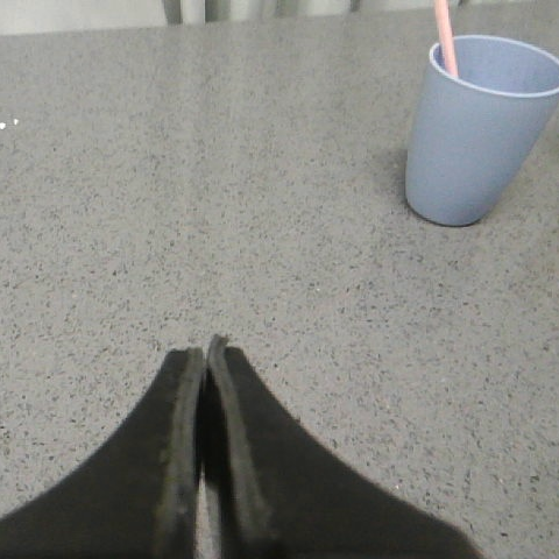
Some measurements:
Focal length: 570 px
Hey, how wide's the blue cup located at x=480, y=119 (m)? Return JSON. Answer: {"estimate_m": 0.072}
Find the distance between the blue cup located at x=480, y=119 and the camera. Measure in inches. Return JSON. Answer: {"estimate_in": 12.8}
